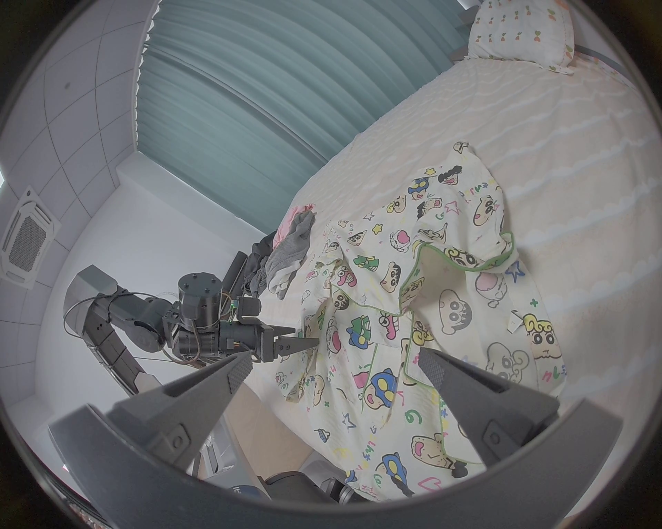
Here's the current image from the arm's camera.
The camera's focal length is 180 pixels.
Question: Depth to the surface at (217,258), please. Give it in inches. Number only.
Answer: 97.4

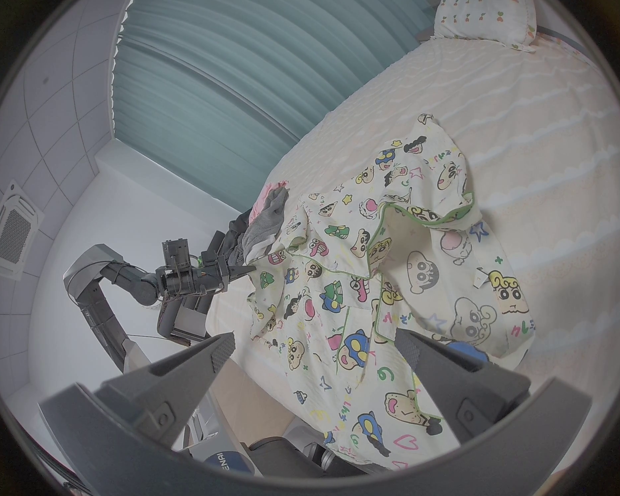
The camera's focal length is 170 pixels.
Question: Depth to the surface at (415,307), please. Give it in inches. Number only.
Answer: 6.4

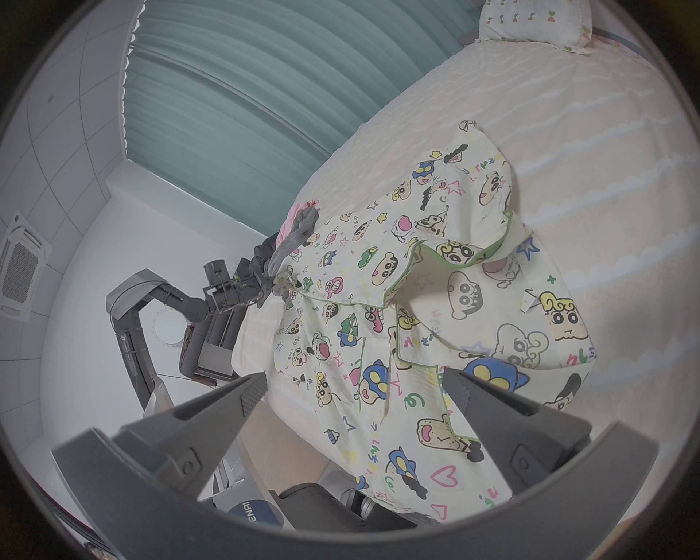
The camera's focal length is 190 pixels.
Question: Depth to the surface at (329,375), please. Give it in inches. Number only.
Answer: 9.8

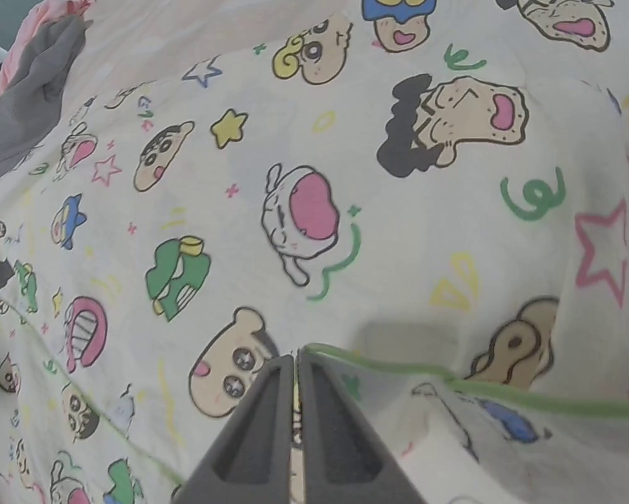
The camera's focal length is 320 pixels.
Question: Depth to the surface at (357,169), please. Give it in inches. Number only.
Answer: 5.2

